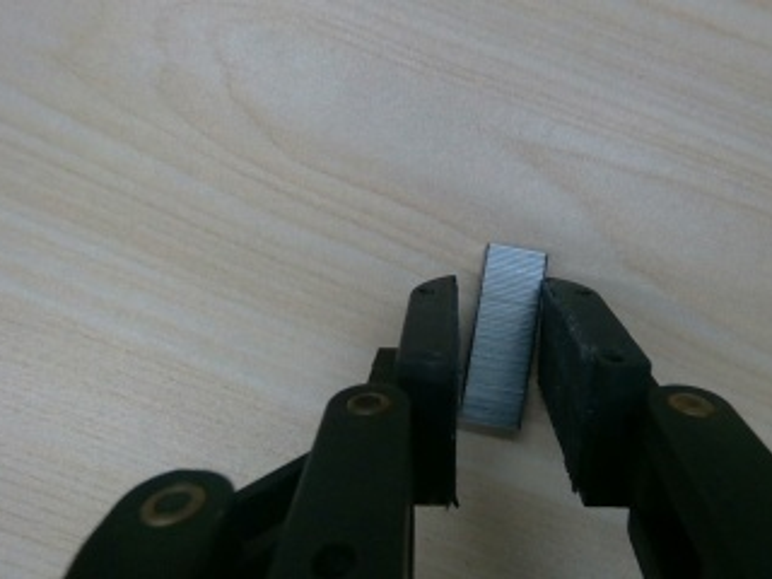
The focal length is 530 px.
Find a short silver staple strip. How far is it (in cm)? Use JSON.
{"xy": [505, 326], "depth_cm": 9.2}
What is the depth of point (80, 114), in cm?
11.3
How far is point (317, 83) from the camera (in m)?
0.12
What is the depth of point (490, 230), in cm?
11.5
